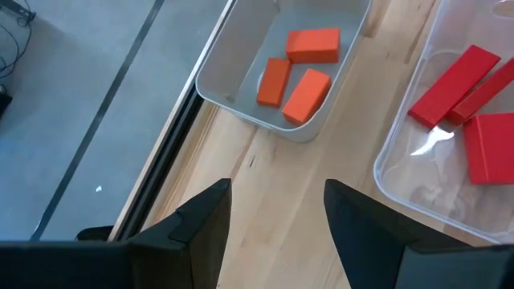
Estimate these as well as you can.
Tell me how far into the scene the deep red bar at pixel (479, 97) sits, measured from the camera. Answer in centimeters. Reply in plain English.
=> 24.5 cm.
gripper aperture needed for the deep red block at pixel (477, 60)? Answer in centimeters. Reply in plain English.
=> That'd be about 2.8 cm.
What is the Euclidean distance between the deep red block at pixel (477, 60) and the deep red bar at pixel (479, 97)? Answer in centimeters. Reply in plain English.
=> ~4.1 cm
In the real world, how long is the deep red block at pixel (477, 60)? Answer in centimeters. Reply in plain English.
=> It's about 9.1 cm long.
